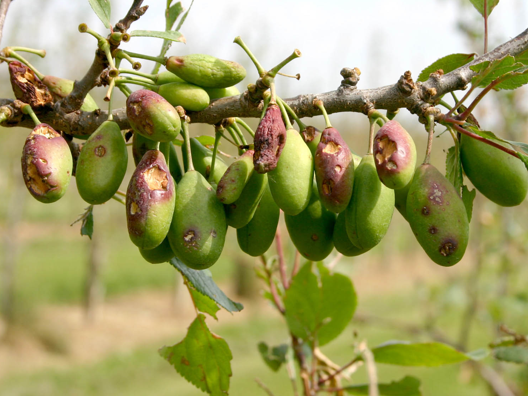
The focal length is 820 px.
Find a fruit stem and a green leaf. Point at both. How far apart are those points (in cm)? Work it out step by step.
Fruit stem: at (429, 138), depth ≈ 24.1 cm
Green leaf: at (417, 353), depth ≈ 31.6 cm
Gap across the image ≈ 8.4 cm
Depth gap = 31.6 - 24.1 = 7.5 cm
Distance = sqrt(gap across the image^2 + depth gap^2) = sqrt(8.4^2 + 7.5^2) = 11.3 cm
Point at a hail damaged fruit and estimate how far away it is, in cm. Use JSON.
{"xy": [150, 201], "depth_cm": 23.5}
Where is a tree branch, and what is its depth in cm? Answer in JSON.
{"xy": [1, 14], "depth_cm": 31.4}
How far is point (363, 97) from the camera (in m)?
0.25
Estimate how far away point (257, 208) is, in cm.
25.7
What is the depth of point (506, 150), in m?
0.24
